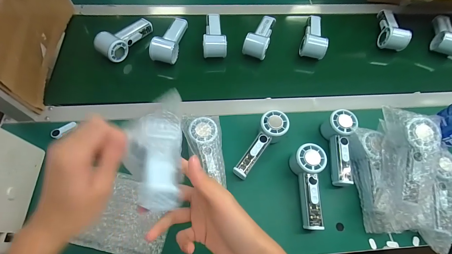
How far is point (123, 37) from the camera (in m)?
0.552
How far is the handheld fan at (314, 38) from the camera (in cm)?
62.3
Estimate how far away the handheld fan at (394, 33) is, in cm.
65.0
